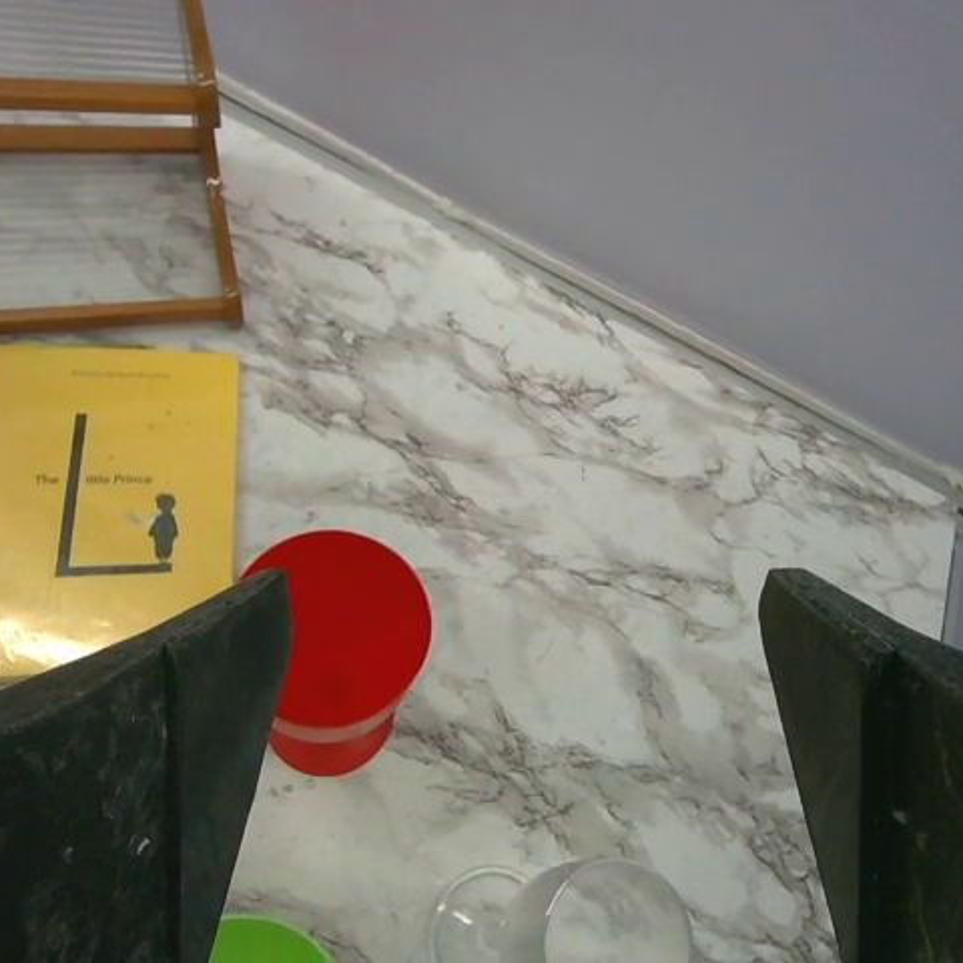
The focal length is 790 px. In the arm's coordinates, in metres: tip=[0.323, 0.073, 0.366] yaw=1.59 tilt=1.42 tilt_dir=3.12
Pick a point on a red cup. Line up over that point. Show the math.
Red cup: pixel (362, 606)
Going straight down, the gripper lands at: (373, 830)
Error right in the image ≈ -0.025 m
Error up in the image ≈ 0.065 m
Image right, in the arm's axes = (cos(yaw), sin(yaw)) = (cos(1.59), sin(1.59)) = (-0.019, 1.000)
Image up, in the arm's axes = (-sin(yaw), cos(yaw)) = (-1.000, -0.019)
Move = error right * image right + error up * image up = -0.025 * (-0.019, 1.000) + 0.065 * (-1.000, -0.019) = (-0.065, -0.026) m
New position = tip + move = (0.323, 0.073) + (-0.065, -0.026) = (0.258, 0.047) m
Length of the move = sqrt((-0.065)^2 + (-0.026)^2) = 0.070 m
Lined up before the move (within 0.02 m)? 0.070 >= 0.02, so no
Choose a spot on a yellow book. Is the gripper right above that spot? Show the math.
Yellow book: pixel (93, 512)
Going straight down, the gripper lands at: (373, 830)
Error right in the image ≈ -0.182 m
Error up in the image ≈ 0.167 m
Image right, in the arm's axes = (cos(yaw), sin(yaw)) = (cos(1.59), sin(1.59)) = (-0.019, 1.000)
Image up, in the arm's axes = (-sin(yaw), cos(yaw)) = (-1.000, -0.019)
Move = error right * image right + error up * image up = -0.182 * (-0.019, 1.000) + 0.167 * (-1.000, -0.019) = (-0.164, -0.185) m
New position = tip + move = (0.323, 0.073) + (-0.164, -0.185) = (0.159, -0.112) m
Length of the move = sqrt((-0.164)^2 + (-0.185)^2) = 0.247 m
Lined up (within 0.02 m)? 0.247 >= 0.02, so no
